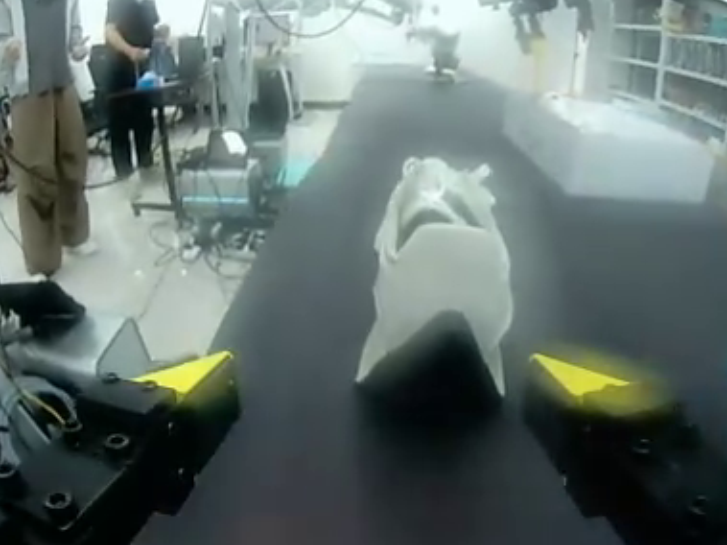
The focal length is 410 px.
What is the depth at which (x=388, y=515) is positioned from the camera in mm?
178

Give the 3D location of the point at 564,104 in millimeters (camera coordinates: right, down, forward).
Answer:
(377, -305, 643)

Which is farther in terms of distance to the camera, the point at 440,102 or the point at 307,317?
the point at 440,102

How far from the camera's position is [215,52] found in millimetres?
1892

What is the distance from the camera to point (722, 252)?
376 mm

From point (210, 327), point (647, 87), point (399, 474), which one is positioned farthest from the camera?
point (647, 87)

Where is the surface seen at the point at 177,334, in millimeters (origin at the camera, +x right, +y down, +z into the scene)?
(-681, 245, 1373)

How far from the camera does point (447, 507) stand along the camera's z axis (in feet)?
0.590

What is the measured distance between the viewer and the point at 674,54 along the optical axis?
2655mm

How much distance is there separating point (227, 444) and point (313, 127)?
4083mm

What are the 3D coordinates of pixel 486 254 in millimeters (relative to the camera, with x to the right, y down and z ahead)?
(58, -8, 188)

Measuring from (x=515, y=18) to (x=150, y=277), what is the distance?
5.684 ft

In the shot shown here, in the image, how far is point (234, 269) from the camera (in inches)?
69.13

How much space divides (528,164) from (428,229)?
544mm

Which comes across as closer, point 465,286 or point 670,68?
point 465,286

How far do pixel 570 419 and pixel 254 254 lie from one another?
1.841 meters

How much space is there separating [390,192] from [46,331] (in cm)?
98.3

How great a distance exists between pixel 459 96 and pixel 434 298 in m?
1.268

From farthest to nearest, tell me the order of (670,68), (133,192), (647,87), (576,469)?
1. (647,87)
2. (670,68)
3. (133,192)
4. (576,469)

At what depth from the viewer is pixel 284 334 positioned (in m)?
0.295

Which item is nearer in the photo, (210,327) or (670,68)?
(210,327)

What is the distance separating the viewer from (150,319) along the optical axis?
56.65 inches

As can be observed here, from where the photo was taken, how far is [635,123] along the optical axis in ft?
1.880
